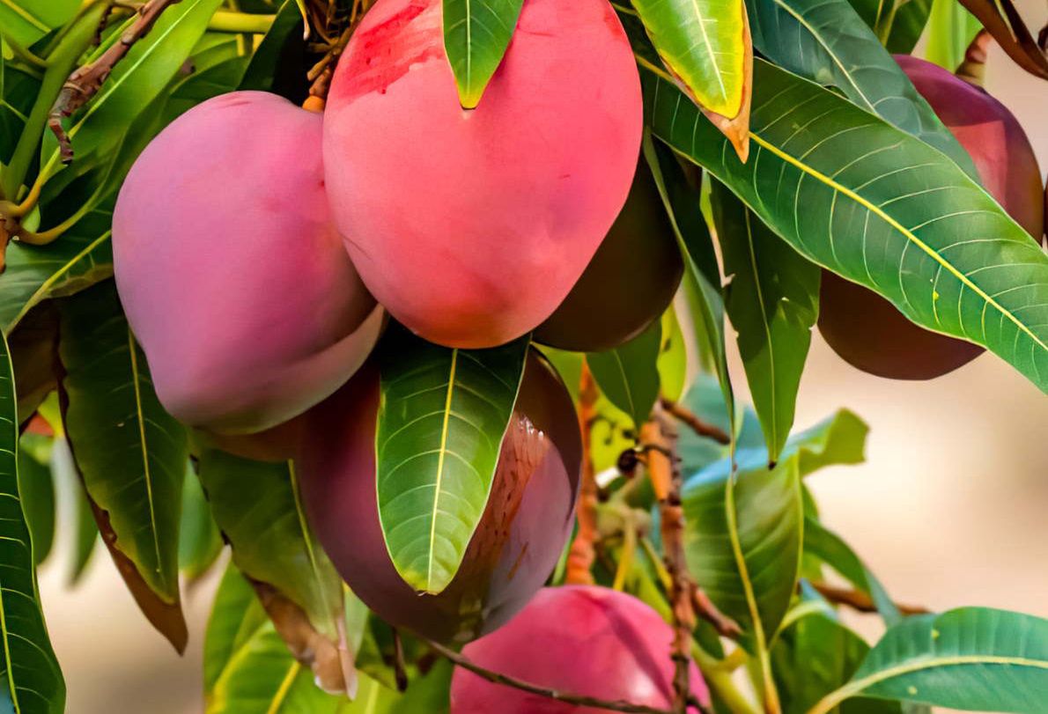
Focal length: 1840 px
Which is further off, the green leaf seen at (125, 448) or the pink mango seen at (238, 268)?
green leaf

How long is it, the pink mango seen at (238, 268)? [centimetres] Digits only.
10.6

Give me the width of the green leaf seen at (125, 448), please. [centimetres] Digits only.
4.0

